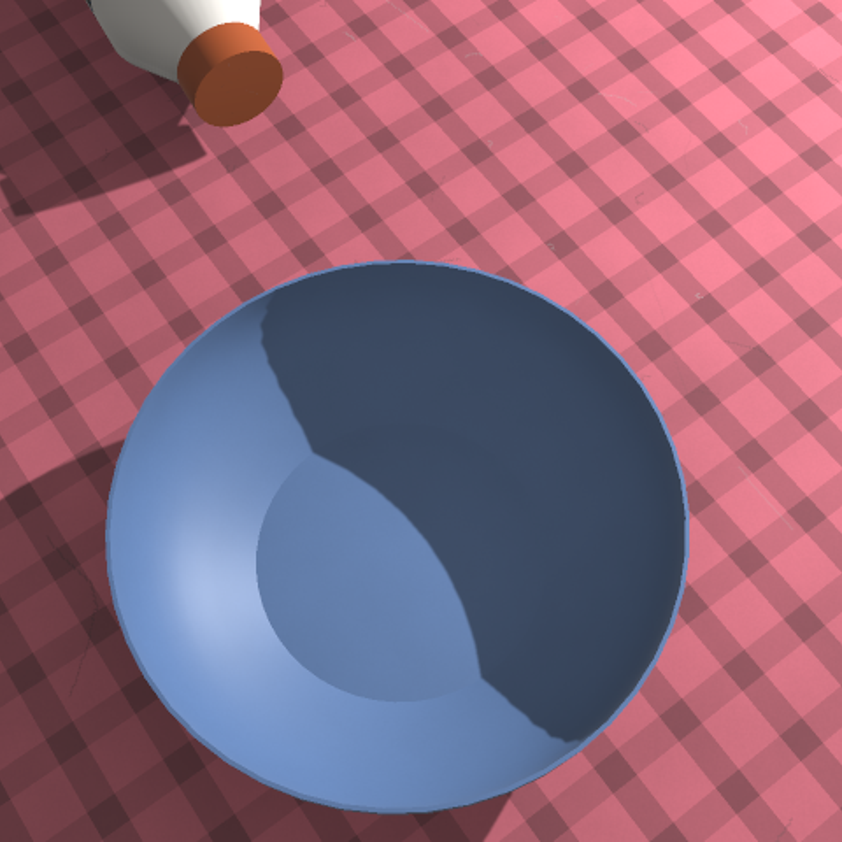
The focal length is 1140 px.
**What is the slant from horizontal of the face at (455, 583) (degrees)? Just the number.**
0

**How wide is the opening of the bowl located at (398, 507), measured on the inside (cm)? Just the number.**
14.1

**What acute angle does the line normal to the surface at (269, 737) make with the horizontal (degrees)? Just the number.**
46

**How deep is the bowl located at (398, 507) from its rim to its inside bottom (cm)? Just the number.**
3.8

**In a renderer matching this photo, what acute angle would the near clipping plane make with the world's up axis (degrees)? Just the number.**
66

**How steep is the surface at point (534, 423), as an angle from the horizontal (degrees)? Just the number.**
35

